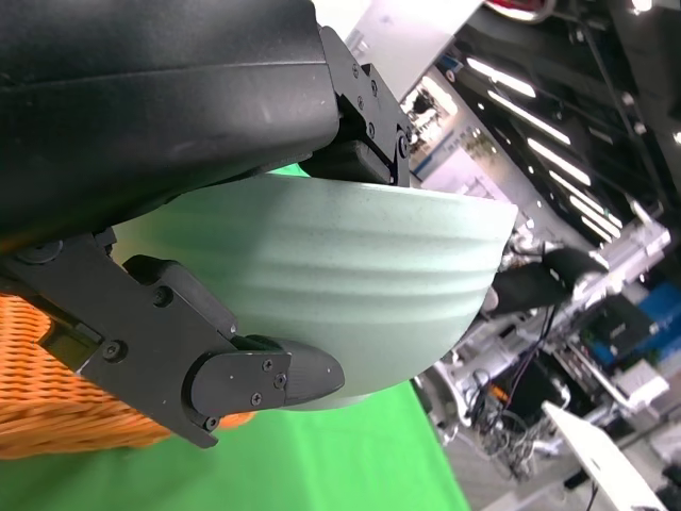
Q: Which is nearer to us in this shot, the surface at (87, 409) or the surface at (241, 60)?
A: The surface at (241, 60).
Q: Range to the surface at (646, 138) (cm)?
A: 495.9 cm.
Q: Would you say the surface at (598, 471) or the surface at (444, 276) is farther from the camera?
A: The surface at (598, 471).
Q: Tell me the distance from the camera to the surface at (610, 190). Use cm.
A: 593.1 cm.
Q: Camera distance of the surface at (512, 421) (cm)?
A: 274.0 cm.
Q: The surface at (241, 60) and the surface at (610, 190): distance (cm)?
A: 702.5 cm.
